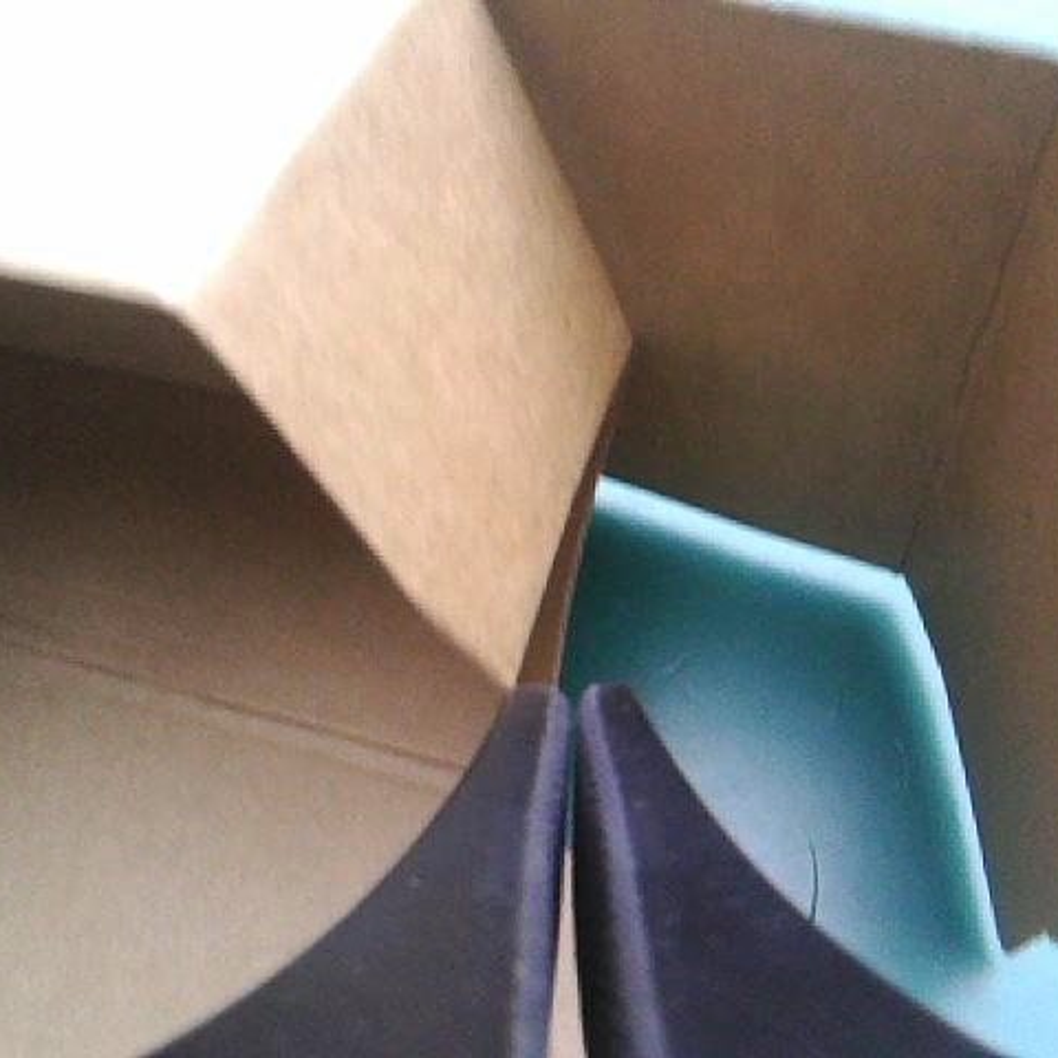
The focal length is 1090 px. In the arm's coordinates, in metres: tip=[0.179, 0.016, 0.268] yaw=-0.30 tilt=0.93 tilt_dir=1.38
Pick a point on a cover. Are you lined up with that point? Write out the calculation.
Cover: at (785, 397)
Where the gripper would land, going straight down: (652, 997)
Error right in the picture ~ 0.041 m
Error up in the picture ~ 0.124 m
Picture right, in the arm's axes = (cos(yaw), sin(yaw)) = (cos(-0.30), sin(-0.30)) = (0.955, -0.296)
Picture up, in the arm's axes = (-sin(yaw), cos(yaw)) = (0.296, 0.955)
Move = error right * picture right + error up * picture up = 0.041 * (0.955, -0.296) + 0.124 * (0.296, 0.955) = (0.076, 0.106) m
Goal = tip + move = (0.179, 0.016) + (0.076, 0.106) = (0.255, 0.122) m
Length of the move = sqrt(0.076**2 + 0.106**2) = 0.130 m
Lined up (within 0.02 m)? 0.130 >= 0.02, so no
